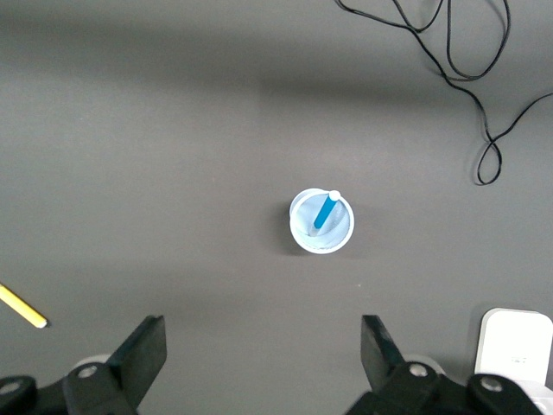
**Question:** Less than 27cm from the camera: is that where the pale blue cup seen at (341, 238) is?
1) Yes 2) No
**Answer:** 2) No

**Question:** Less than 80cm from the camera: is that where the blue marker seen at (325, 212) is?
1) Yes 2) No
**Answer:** 1) Yes

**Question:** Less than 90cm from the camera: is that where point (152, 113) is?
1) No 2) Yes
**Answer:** 2) Yes

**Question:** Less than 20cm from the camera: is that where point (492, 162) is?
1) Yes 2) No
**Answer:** 2) No

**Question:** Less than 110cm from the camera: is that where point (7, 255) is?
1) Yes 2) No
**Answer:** 1) Yes

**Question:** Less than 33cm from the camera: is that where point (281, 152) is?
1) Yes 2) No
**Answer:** 2) No

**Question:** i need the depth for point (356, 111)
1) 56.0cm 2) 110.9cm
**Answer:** 1) 56.0cm

